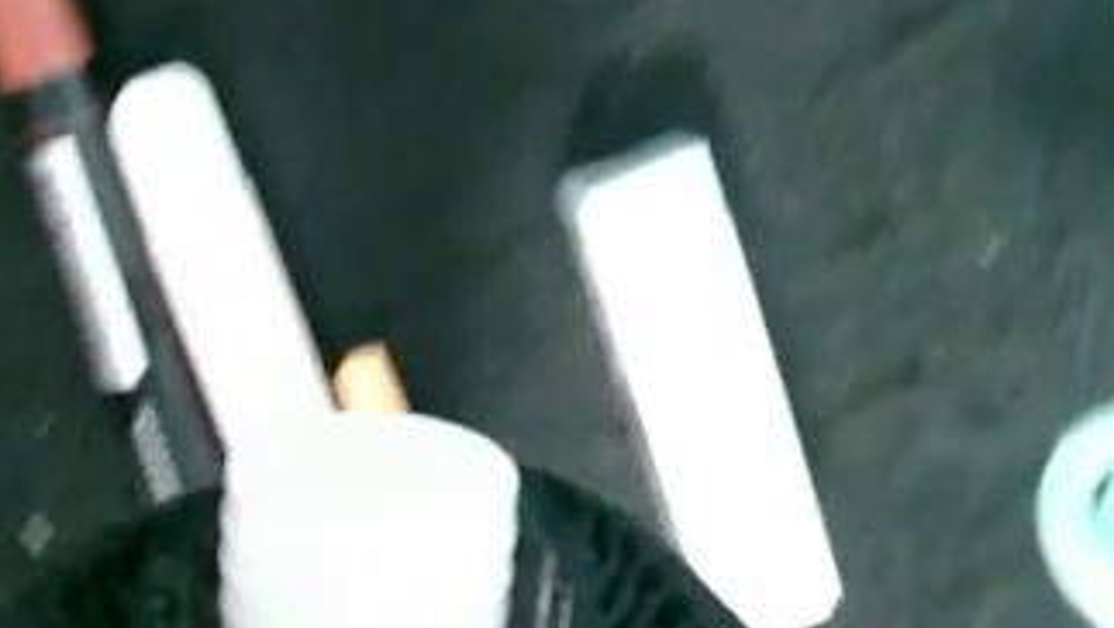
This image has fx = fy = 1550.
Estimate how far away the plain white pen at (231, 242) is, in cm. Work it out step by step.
Physical size ≈ 1.5 cm
Edges: (158, 270), (271, 227)
Size in the image = sqrt((271 - 158)^2 + (270 - 227)^2) = 121 px
Depth = focal length * physical size / size in the image = 1550 * 1.5 / 121 = 19.2 cm
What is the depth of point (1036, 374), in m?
0.21
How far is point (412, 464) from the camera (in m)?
0.12
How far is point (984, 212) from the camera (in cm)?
21.0
